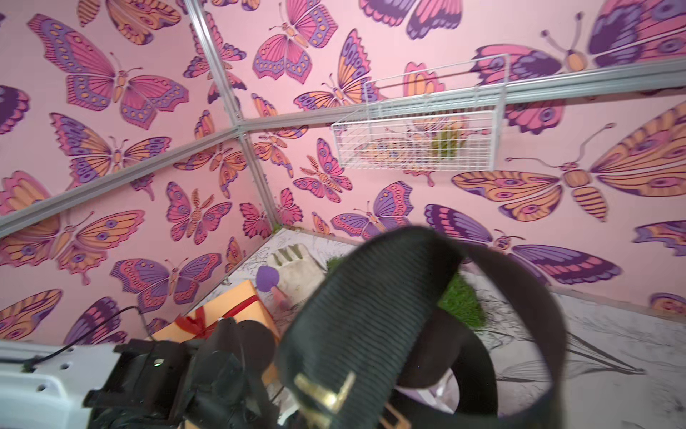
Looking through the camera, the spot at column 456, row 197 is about 0.584 meters away.
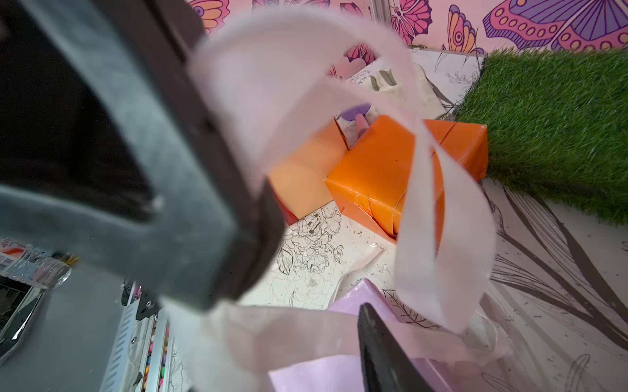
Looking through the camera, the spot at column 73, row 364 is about 0.386 meters away.
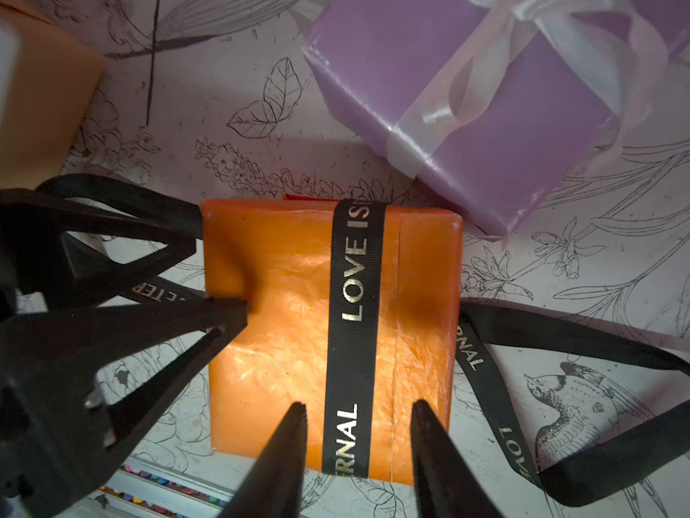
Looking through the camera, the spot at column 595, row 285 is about 0.196 meters away.
